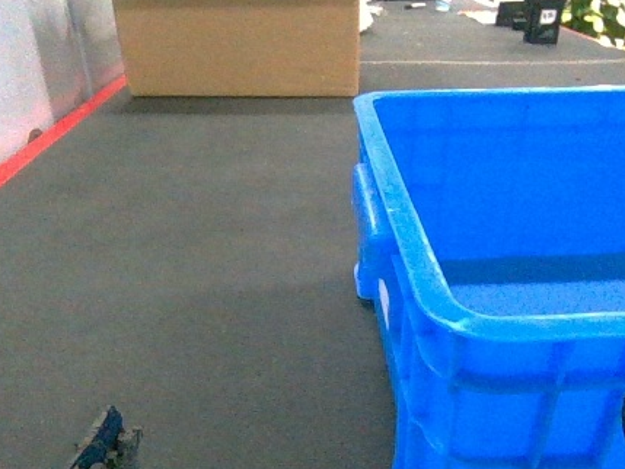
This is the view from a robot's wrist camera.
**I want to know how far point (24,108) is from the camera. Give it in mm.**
About 975 millimeters

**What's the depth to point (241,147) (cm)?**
About 91.9 centimeters

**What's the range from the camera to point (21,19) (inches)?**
About 38.8 inches

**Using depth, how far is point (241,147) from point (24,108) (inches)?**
About 14.5 inches

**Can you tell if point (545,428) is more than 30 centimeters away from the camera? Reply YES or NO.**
NO

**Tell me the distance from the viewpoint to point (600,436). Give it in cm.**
About 23.1 centimeters

